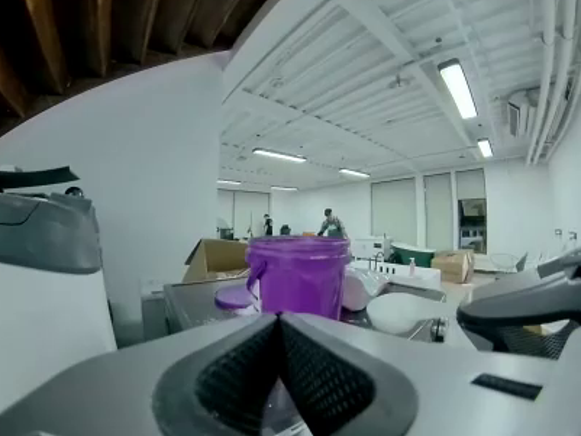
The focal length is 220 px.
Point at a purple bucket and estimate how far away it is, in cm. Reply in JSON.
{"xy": [299, 273], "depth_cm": 27.5}
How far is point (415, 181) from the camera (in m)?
4.919
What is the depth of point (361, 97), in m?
2.498
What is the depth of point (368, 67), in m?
1.926
